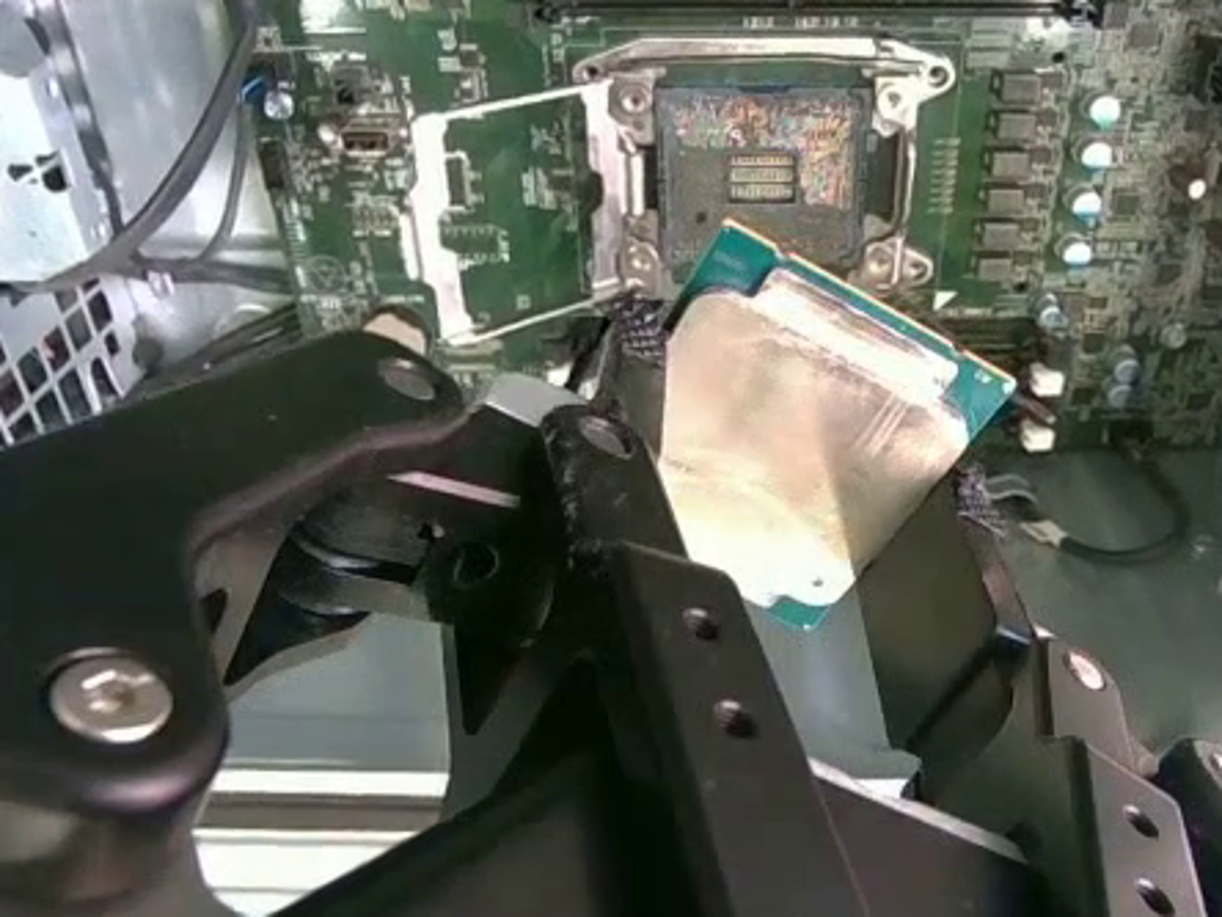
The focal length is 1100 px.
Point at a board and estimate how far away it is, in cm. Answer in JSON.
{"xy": [1132, 265], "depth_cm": 32.3}
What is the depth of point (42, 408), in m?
0.311
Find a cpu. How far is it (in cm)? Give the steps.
Location: (818, 447)
Endpoints: (665, 363), (912, 507)
Size in pixels = √((912 - 665)² + (507 - 363)²) = 286 px
Physical size ≈ 4.0 cm
Distance = focal length · physical size / size in pixels = 1100 · 4.0 / 286 = 15.4 cm
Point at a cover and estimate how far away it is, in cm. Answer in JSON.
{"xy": [513, 199], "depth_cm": 31.6}
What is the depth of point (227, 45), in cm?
30.5
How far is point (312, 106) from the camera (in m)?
0.301
